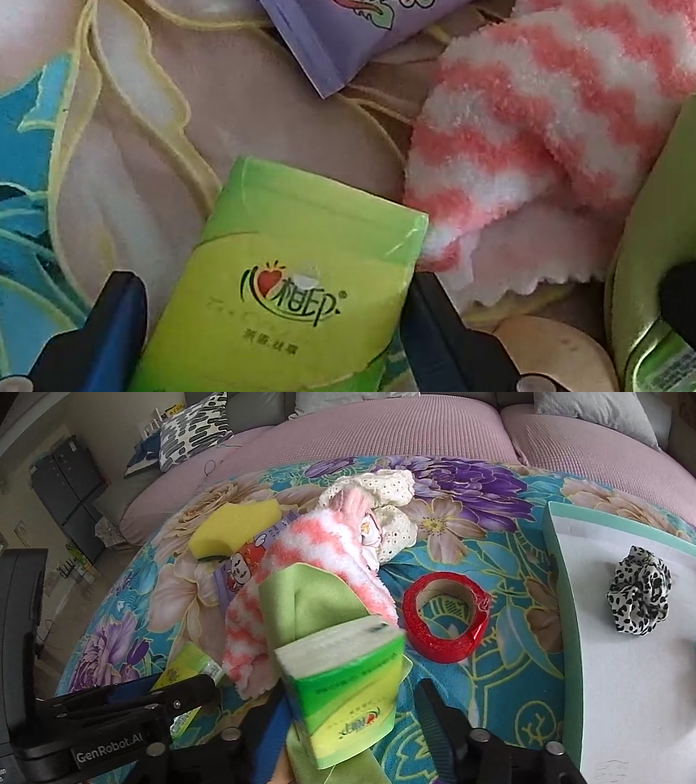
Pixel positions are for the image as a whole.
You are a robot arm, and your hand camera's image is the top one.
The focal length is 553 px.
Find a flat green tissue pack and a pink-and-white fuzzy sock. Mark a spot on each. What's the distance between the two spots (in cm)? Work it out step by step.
Flat green tissue pack: pixel (289, 317), depth ≈ 10.4 cm
Pink-and-white fuzzy sock: pixel (585, 91), depth ≈ 11.5 cm
Offset across the image ≈ 8.4 cm
Depth offset = 11.5 - 10.4 = 1.1 cm
Total distance = √(offset across the image² + depth offset²) = √(8.4² + 1.1²) = 8.5 cm
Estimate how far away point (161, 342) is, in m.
0.102
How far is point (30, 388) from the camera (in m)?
0.075
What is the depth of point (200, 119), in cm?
15.2
